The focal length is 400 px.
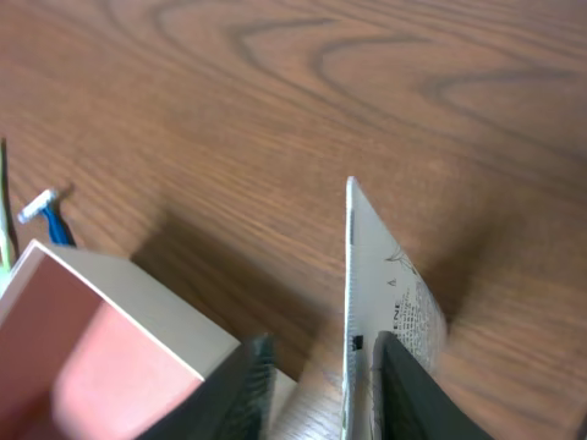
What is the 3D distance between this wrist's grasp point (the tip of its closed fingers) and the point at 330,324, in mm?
204

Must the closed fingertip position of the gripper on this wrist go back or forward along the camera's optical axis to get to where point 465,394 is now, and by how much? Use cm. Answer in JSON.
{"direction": "forward", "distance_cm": 15.7}

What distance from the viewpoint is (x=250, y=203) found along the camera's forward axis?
0.340m

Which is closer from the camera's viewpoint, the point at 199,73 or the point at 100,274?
the point at 100,274

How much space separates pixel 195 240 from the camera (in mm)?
349

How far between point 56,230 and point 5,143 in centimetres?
15.1

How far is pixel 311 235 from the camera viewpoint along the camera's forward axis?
1.032 feet

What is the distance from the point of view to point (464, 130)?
0.293m

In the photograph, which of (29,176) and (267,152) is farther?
(29,176)

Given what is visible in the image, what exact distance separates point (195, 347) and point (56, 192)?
0.877 feet

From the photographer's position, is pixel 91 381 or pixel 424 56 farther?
pixel 91 381

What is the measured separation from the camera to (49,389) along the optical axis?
0.359m

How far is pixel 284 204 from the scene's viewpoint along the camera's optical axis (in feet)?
1.079

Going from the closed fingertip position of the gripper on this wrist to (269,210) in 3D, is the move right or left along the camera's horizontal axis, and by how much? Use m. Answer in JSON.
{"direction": "left", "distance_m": 0.025}

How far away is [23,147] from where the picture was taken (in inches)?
17.80

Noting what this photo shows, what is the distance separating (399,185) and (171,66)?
0.264m

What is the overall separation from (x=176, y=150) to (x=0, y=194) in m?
0.211

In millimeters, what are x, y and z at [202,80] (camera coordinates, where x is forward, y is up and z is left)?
(390, 136, 88)

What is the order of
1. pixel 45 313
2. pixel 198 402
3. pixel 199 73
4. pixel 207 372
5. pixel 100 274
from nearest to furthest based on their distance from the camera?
pixel 198 402, pixel 207 372, pixel 100 274, pixel 45 313, pixel 199 73

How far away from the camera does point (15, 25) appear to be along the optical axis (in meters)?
0.513

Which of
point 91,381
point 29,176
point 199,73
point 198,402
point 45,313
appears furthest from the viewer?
point 29,176

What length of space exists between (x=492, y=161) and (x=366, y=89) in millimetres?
118

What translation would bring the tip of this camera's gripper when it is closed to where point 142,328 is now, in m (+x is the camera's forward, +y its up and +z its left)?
(0.143, -0.029, 0.094)

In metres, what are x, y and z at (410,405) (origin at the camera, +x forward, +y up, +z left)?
(0.064, -0.031, -0.019)

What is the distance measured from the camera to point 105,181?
40.0 centimetres

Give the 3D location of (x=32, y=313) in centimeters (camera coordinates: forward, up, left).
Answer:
(30.7, -7.0, 19.4)

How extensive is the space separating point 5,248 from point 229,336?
263mm
